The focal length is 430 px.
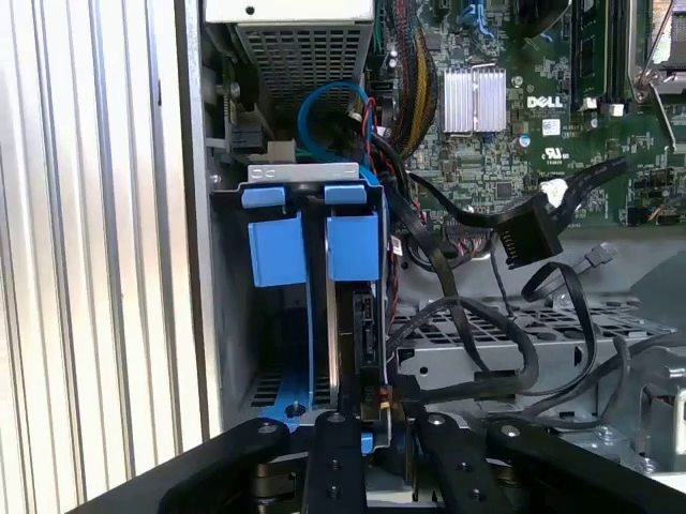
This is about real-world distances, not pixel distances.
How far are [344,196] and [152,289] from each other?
0.222 meters

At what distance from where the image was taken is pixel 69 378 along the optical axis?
12.94 inches

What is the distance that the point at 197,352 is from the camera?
16.2 cm

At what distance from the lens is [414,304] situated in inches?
12.77

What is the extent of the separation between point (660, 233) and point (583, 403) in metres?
0.173

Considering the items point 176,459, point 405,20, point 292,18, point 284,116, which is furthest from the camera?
point 284,116

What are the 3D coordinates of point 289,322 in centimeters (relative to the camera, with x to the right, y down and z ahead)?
(-3.8, 4.3, 30.0)

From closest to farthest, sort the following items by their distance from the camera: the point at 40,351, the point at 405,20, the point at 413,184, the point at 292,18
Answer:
the point at 292,18 < the point at 405,20 < the point at 413,184 < the point at 40,351

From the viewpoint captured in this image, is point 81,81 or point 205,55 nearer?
point 205,55

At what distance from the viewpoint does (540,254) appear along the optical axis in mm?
116

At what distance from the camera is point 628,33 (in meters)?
0.299

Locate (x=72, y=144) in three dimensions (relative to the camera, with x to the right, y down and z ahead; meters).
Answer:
(-0.203, -0.088, 0.313)

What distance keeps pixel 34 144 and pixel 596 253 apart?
42.6 cm

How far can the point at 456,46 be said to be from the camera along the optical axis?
297 millimetres

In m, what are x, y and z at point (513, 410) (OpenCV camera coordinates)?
(0.092, 0.080, 0.228)

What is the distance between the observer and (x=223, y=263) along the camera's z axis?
181 mm

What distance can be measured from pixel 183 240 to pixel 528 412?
261mm

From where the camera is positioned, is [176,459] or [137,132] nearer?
[176,459]

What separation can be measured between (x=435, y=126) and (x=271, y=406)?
0.216 m

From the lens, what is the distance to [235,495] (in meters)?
0.098

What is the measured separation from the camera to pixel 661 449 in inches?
7.53

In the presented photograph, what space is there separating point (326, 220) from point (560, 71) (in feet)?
0.779

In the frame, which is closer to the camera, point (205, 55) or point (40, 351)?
point (205, 55)
